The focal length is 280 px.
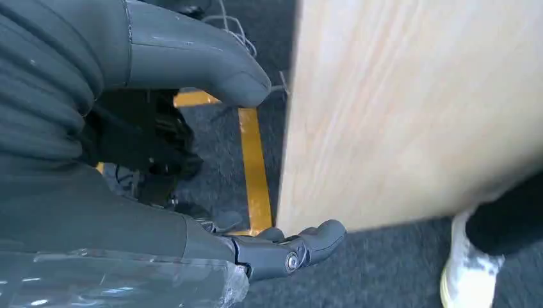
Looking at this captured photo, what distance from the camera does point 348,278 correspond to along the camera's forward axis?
2.245 feet

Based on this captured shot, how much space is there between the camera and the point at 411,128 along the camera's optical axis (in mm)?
344

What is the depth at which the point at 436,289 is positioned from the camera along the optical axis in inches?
27.06

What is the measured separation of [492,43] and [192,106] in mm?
820

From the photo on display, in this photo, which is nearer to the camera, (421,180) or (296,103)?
(296,103)

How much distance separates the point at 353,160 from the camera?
0.391 metres

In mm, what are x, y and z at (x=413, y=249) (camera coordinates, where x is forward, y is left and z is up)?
(734, -379, -250)

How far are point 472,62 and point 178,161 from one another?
0.365 metres

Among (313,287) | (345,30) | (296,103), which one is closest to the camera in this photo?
(345,30)

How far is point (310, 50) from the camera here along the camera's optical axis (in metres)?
0.215

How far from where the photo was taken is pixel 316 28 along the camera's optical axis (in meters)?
0.200

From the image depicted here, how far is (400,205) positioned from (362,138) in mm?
353

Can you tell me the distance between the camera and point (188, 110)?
910mm

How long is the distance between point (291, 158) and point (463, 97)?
0.207 metres

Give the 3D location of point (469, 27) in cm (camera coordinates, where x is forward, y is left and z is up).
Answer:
(22.4, -16.1, 10.5)

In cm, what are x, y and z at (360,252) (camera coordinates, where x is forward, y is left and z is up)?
(72.0, -23.1, -25.1)

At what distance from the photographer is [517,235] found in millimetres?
533

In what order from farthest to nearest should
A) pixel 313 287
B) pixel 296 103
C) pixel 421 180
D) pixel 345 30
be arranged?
pixel 313 287 > pixel 421 180 > pixel 296 103 > pixel 345 30

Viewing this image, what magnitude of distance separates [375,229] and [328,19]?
67.8cm

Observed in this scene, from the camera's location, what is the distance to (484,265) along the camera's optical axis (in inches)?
25.07

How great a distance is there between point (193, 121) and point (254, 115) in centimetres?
19.8

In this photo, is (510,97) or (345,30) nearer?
(345,30)

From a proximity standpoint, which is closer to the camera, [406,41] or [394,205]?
[406,41]
